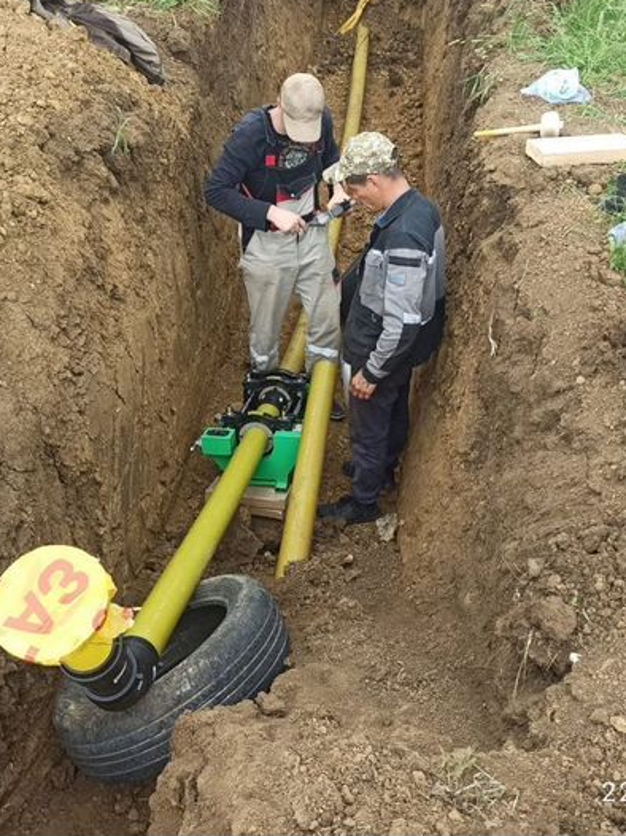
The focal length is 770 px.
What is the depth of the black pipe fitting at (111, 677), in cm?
256.8
